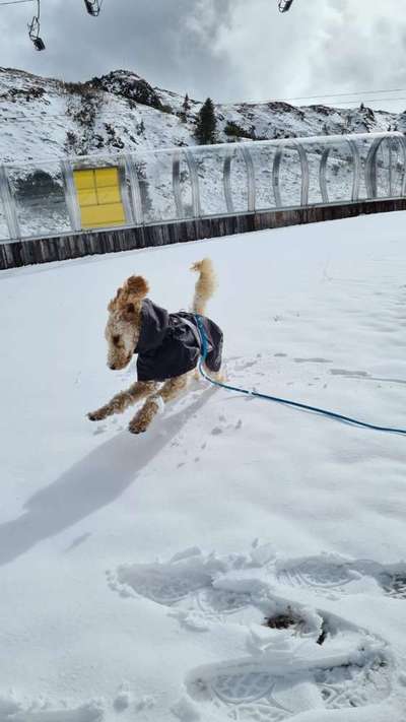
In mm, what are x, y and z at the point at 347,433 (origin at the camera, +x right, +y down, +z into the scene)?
(830, 414, 2658)

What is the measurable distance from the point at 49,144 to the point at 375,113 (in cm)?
6332

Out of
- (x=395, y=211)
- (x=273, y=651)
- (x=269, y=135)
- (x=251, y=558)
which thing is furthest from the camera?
(x=269, y=135)

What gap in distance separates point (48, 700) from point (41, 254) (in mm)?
12366

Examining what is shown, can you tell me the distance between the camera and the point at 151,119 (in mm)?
50156

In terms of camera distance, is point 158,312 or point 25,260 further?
point 25,260

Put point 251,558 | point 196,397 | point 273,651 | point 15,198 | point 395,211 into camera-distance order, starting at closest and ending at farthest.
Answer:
point 273,651 < point 251,558 < point 196,397 < point 15,198 < point 395,211

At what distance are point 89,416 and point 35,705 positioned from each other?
1924mm

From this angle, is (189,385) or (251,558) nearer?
(251,558)

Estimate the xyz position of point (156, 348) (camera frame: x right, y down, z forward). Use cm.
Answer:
(-29, -8, 296)

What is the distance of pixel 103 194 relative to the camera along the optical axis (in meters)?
12.8

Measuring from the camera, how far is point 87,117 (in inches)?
1791

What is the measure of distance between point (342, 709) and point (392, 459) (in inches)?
53.1

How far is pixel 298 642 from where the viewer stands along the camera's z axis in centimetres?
139

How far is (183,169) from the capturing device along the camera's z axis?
13133mm

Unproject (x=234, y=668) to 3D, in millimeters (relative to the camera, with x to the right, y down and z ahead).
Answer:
(94, 901, 1357)

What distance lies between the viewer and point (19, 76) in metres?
48.5

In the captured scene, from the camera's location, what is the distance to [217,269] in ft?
27.5

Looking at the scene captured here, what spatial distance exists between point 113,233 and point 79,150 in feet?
113

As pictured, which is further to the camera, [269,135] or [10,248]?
[269,135]

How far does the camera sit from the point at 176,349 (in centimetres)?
294

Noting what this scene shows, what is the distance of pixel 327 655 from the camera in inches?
53.0

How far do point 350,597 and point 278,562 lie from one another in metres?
0.29
